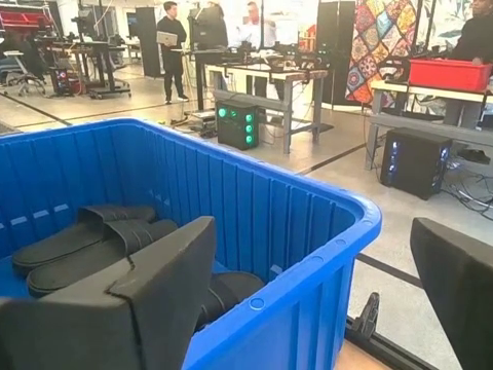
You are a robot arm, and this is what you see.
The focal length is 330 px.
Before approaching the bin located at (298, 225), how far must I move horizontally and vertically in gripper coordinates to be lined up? right 0.3 inches; down 5.1 inches
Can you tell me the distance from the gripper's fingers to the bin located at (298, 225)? ~11.4 inches
